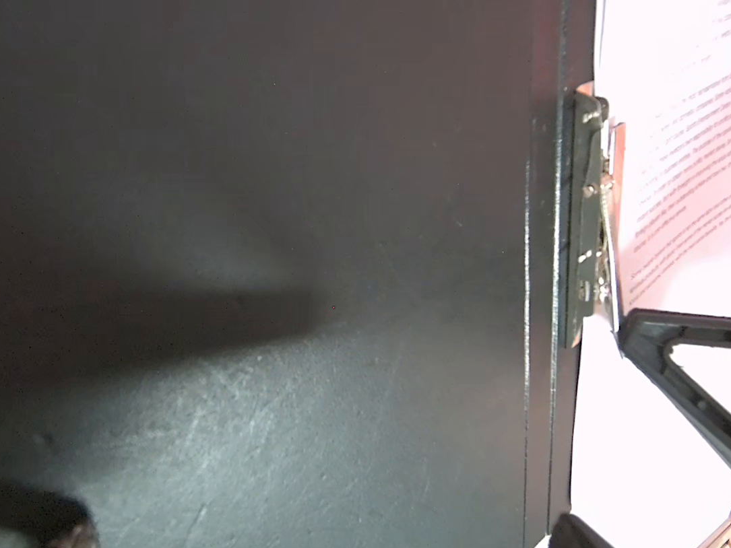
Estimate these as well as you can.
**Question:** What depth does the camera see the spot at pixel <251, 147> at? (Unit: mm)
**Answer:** 93 mm

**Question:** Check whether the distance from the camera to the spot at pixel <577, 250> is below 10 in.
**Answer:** yes

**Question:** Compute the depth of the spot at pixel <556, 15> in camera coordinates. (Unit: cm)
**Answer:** 14.7 cm

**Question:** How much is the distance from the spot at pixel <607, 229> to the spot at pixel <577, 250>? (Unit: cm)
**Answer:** 1.9 cm

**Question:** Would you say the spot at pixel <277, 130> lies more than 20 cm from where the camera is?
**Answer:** no

